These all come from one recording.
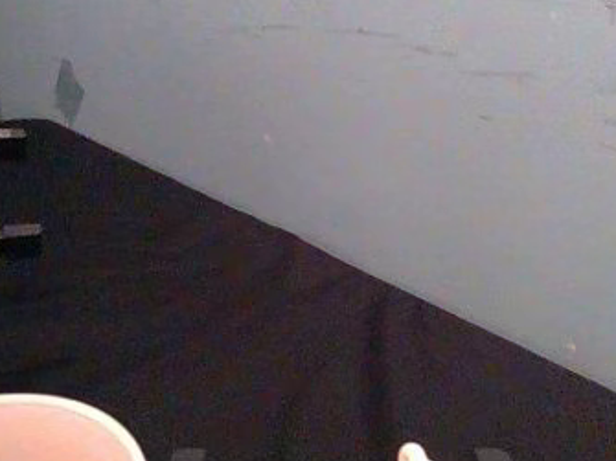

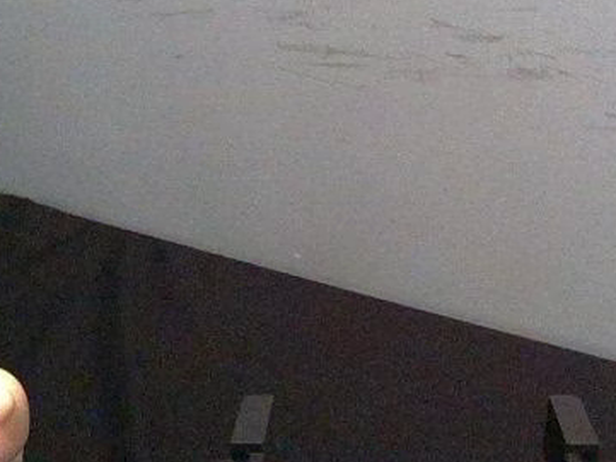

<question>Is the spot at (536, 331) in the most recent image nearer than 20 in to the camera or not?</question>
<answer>Yes.</answer>
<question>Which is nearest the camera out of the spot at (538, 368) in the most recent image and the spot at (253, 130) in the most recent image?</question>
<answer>The spot at (538, 368) in the most recent image.</answer>
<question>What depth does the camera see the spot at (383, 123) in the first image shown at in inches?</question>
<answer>About 20.3 in.</answer>
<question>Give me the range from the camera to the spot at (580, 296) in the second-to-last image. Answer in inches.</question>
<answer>About 17.5 in.</answer>
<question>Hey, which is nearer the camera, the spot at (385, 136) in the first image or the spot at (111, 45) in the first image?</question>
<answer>The spot at (385, 136) in the first image.</answer>
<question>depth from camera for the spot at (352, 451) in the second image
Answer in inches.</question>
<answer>About 13.7 in.</answer>
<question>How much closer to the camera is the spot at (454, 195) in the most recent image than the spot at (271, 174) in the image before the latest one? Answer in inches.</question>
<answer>8.8 in.</answer>
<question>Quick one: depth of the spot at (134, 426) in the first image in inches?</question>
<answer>About 16.0 in.</answer>
